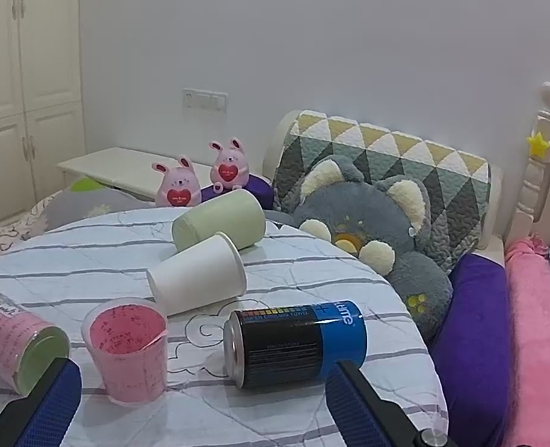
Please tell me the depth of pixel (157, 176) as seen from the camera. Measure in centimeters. 148.1
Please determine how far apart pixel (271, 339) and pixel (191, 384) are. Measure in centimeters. 8.2
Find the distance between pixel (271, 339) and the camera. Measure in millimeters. 271
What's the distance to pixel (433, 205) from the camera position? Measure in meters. 0.987
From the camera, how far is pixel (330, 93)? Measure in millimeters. 1259
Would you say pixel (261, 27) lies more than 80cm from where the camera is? yes
